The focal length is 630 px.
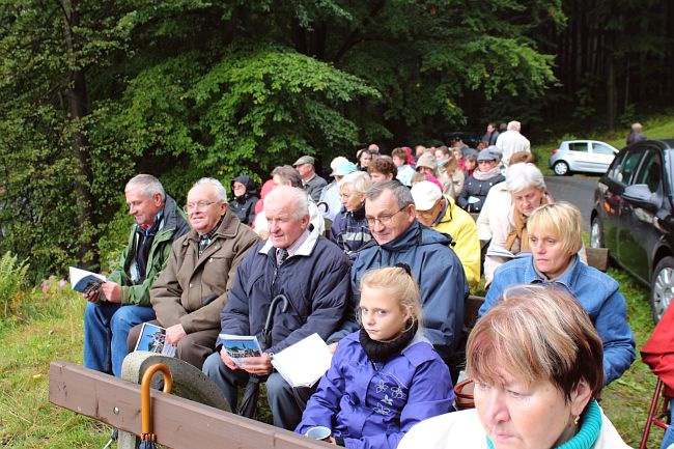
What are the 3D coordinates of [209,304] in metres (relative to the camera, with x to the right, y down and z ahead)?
(-0.91, 0.57, 4.55)

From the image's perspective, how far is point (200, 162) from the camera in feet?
45.5

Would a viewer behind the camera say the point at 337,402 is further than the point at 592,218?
No

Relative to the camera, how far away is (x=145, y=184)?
16.9 feet

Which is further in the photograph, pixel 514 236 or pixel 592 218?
pixel 592 218

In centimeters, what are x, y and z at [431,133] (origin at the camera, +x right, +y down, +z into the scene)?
(409, -393, 2725)

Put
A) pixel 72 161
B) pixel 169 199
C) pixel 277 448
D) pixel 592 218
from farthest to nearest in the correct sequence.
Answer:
pixel 72 161, pixel 592 218, pixel 169 199, pixel 277 448

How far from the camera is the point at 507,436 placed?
1559 millimetres

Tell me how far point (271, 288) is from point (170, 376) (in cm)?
139

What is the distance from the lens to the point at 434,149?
1188cm

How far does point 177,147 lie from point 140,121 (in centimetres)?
92

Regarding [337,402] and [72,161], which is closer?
[337,402]

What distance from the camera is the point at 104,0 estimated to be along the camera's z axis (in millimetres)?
13406

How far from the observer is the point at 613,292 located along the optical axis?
3154mm

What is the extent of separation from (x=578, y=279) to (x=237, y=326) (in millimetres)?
2118

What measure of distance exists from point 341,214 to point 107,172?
9391 mm

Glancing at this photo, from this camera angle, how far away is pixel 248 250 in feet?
14.3

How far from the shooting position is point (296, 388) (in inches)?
139

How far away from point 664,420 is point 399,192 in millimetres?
2481

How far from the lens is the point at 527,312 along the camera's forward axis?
155cm

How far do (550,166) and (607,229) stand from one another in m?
20.0

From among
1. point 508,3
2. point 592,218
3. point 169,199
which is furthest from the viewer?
point 508,3

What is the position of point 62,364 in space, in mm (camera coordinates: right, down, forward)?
(-1266, 646, 2918)
